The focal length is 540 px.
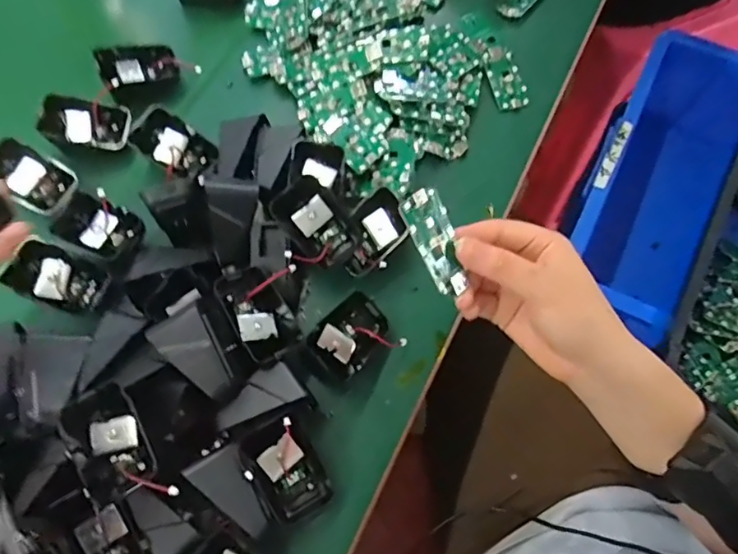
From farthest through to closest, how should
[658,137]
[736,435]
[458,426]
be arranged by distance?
1. [658,137]
2. [458,426]
3. [736,435]

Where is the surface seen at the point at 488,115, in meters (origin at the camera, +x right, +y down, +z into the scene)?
(0.114, -0.154, 0.520)

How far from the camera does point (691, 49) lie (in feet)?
2.282

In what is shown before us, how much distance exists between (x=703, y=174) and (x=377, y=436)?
0.534 meters

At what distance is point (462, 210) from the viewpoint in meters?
0.587

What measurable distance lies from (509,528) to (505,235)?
29.2 cm

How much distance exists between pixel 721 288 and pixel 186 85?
0.546 metres

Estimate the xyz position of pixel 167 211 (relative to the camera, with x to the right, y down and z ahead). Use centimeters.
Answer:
(-14.9, -4.8, 40.1)

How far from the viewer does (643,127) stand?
2.610ft

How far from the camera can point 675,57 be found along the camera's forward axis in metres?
0.710

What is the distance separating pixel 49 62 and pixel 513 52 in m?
0.531

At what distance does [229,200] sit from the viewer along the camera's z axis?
1.305 feet

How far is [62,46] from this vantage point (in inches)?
25.55

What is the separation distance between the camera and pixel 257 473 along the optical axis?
1.195 ft

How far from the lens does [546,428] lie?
493 millimetres

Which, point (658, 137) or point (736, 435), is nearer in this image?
point (736, 435)

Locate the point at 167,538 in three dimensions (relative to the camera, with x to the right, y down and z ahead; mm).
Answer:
(-126, 164, 341)

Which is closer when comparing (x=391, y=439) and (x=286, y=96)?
(x=391, y=439)

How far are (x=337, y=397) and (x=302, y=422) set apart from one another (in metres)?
0.049

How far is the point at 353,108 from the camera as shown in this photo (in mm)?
478

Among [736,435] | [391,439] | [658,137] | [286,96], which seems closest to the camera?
[736,435]

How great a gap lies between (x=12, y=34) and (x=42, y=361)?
0.448 meters

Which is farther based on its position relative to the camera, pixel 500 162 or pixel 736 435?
pixel 500 162
